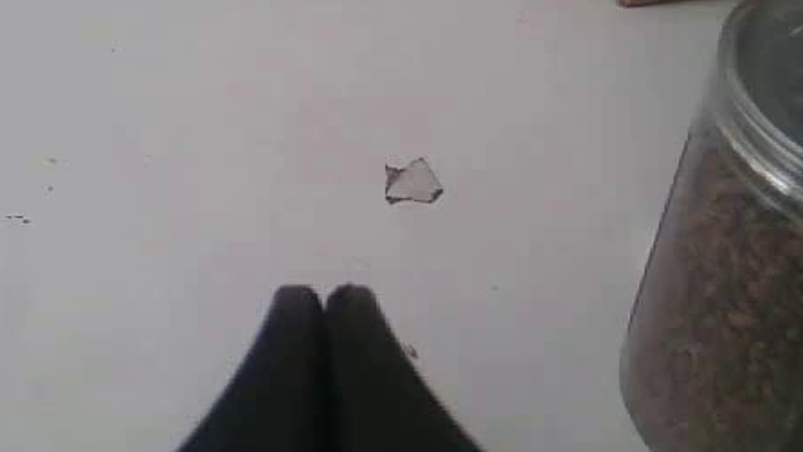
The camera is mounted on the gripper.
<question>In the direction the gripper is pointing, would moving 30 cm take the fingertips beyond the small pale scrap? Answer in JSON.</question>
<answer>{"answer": true}</answer>
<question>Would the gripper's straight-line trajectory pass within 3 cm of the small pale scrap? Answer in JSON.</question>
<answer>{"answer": false}</answer>
